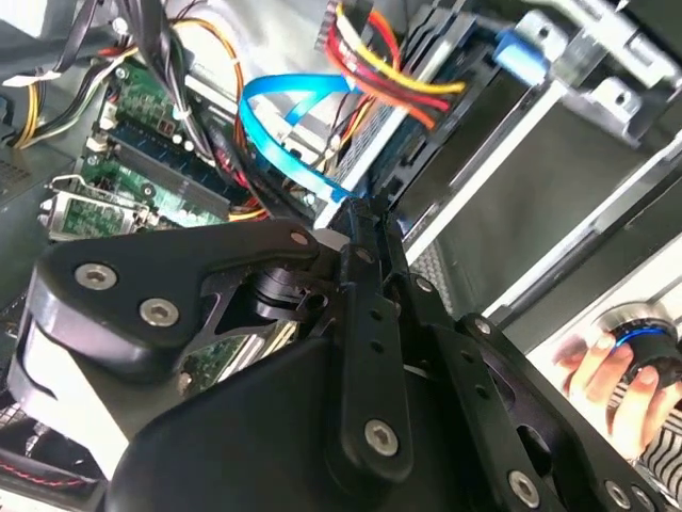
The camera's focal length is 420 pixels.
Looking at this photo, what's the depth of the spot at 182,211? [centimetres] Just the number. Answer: 32.6
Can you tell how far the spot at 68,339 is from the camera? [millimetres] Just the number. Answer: 65
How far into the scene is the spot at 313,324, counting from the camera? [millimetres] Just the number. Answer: 111
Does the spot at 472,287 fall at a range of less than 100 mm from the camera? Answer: No.
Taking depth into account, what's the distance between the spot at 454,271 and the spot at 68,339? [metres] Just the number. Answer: 0.229
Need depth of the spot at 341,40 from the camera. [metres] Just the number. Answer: 0.150
